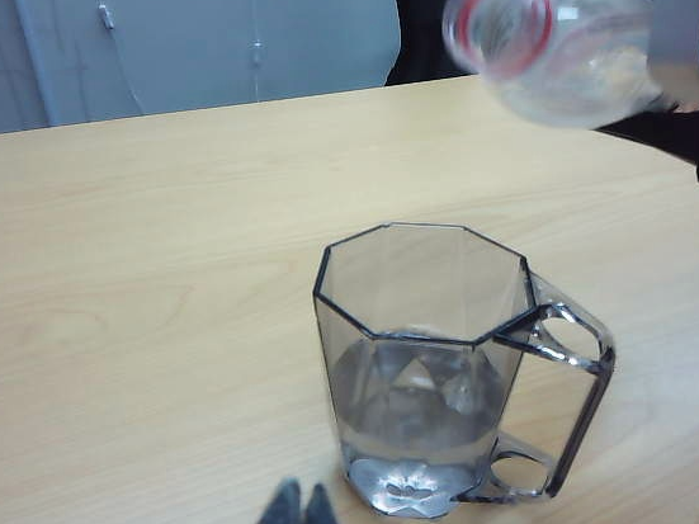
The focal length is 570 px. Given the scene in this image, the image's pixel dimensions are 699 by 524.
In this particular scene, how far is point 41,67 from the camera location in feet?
5.280

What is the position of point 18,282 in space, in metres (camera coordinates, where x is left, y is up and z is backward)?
(0.220, -0.014, -0.388)

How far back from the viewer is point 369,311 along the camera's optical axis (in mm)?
247

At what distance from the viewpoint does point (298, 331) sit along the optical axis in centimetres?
34.3

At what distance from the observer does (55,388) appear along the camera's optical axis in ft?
1.002

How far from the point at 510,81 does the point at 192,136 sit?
1.571 ft

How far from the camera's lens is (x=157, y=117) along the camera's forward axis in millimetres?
668

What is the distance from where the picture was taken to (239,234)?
1.451ft

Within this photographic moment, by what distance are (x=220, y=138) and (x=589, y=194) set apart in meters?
0.369

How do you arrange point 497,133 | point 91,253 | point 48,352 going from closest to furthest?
1. point 48,352
2. point 91,253
3. point 497,133

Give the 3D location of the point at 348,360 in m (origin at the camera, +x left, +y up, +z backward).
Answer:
(0.000, -0.034, -0.196)

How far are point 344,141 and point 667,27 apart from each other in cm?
43.8

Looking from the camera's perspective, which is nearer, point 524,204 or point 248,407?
point 248,407

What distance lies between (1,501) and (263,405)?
118 mm

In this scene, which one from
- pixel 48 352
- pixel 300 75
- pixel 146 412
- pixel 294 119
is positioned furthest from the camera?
pixel 300 75

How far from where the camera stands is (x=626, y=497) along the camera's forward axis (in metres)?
0.245

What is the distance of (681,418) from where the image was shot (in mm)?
283

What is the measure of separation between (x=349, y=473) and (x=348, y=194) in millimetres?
296

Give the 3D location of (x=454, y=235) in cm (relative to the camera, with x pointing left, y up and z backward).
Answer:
(-4.3, 1.1, -23.3)

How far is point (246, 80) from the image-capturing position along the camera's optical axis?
1832mm

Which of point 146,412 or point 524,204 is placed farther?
point 524,204

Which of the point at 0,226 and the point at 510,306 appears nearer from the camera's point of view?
the point at 510,306

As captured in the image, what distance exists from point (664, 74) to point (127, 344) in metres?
0.293
